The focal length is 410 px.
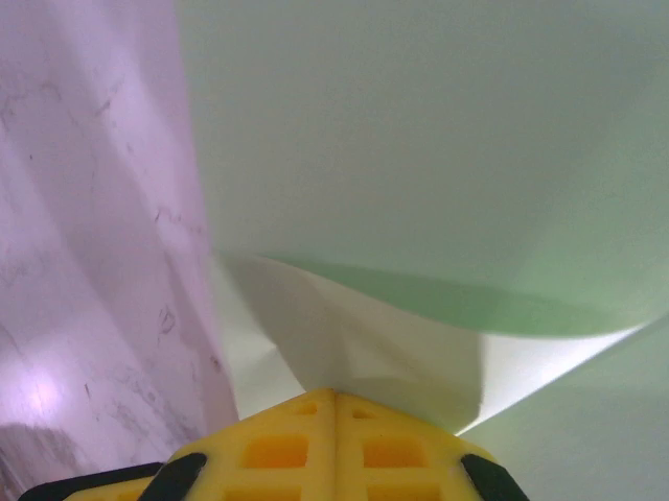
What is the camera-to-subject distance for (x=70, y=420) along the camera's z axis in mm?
251

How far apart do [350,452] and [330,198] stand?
45mm

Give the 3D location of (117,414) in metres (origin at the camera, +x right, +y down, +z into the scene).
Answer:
(-0.102, 0.076, 0.193)

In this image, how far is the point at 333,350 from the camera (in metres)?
0.09

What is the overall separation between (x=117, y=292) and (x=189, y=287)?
53 mm

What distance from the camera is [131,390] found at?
173mm

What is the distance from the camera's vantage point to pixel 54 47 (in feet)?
0.45

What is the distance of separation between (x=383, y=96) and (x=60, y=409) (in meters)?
0.30

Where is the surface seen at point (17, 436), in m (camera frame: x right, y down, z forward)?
(-0.313, 0.181, 0.403)

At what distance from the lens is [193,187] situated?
0.11 meters

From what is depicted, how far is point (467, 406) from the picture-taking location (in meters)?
0.07

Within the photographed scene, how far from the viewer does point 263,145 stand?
87 mm

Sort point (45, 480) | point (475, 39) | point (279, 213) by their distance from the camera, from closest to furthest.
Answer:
point (475, 39) < point (279, 213) < point (45, 480)

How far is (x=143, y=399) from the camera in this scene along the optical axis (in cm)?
16.7

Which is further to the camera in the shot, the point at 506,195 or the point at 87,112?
the point at 87,112

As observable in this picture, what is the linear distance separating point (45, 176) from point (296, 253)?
0.482ft

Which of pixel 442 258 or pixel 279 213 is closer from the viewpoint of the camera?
pixel 442 258
